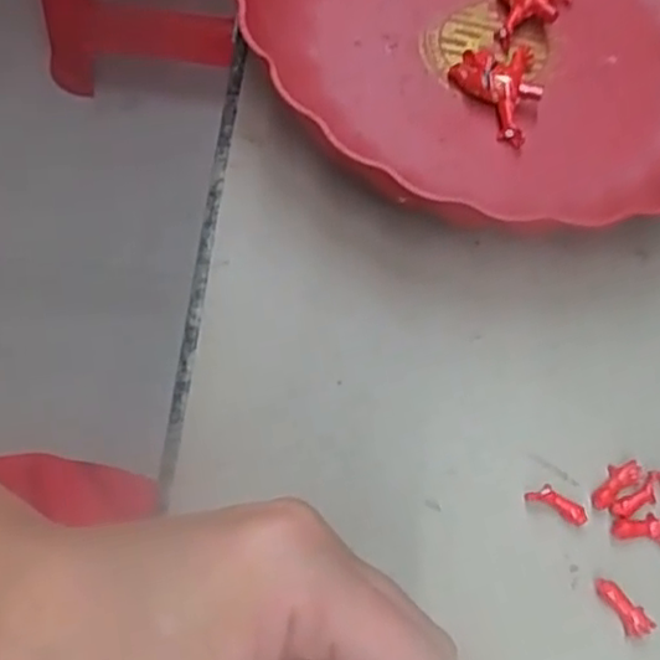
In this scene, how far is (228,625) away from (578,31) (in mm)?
335

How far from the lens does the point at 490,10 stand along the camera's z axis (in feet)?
1.269

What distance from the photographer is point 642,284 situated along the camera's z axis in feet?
1.106

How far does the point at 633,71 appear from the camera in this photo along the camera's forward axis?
14.96 inches

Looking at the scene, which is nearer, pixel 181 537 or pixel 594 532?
pixel 181 537

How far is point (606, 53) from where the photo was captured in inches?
15.14

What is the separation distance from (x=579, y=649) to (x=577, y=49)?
0.272 m

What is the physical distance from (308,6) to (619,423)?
0.233 metres

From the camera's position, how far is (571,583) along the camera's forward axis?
0.287 meters

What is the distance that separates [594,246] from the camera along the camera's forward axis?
341 millimetres

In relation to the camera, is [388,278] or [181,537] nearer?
[181,537]

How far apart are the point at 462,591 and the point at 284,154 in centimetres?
19.2

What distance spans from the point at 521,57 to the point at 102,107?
965mm

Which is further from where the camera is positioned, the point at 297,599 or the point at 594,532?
the point at 594,532

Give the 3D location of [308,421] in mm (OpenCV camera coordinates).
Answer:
(-8, 35, 307)

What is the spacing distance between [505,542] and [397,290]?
10.7 centimetres

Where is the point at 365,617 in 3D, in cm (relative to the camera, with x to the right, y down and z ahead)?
(0.8, 6.1, 16.8)

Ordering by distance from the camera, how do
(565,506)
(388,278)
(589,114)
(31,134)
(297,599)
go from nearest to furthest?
(297,599) < (565,506) < (388,278) < (589,114) < (31,134)

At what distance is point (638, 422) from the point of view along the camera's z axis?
314 mm

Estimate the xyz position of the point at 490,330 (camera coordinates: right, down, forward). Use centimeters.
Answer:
(6.6, 0.0, 32.4)

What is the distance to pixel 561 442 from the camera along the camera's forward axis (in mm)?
310

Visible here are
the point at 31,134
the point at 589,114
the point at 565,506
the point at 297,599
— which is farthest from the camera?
the point at 31,134

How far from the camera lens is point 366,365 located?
31.6 centimetres
